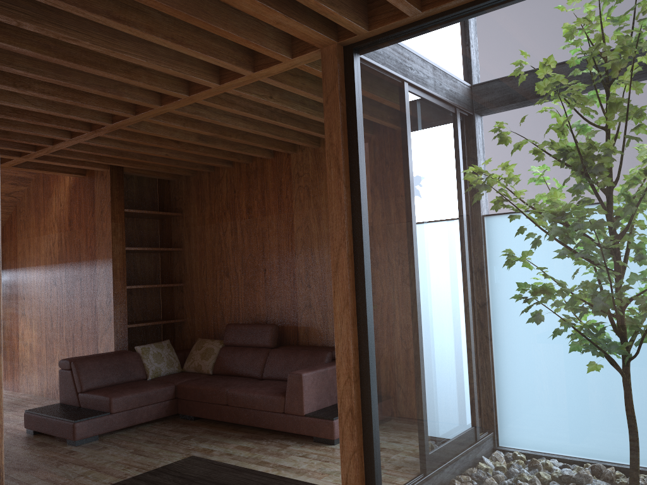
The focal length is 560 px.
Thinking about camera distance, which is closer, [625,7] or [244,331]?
[625,7]

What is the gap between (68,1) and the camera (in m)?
2.26

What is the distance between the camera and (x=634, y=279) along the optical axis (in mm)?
2032

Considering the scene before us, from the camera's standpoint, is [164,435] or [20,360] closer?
[164,435]

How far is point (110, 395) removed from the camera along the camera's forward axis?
14.5 ft

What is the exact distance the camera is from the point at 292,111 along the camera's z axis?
384 cm

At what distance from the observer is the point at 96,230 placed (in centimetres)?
553

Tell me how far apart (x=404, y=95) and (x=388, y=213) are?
56 centimetres

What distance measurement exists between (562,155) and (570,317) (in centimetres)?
63

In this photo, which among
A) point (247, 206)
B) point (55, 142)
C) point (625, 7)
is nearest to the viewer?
point (625, 7)

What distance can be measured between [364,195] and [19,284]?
5.38 metres

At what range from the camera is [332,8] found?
2.42m

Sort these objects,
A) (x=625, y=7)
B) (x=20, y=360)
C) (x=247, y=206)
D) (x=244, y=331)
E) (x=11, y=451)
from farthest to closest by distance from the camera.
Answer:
(x=20, y=360) → (x=247, y=206) → (x=244, y=331) → (x=11, y=451) → (x=625, y=7)

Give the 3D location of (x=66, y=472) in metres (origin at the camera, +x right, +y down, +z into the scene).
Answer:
(-1.67, 1.43, 3.52)

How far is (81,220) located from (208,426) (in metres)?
2.60

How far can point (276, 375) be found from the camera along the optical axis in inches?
184

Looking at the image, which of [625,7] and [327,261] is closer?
[625,7]

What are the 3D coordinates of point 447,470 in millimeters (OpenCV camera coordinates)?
(502, 985, 2458)

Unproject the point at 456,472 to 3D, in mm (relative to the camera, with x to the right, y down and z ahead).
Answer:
(537, 986, 2431)

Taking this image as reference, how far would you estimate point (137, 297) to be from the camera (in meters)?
6.02

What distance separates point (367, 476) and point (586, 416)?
1068 mm

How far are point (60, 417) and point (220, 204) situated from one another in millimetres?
2435

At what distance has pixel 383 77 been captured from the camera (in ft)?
8.82
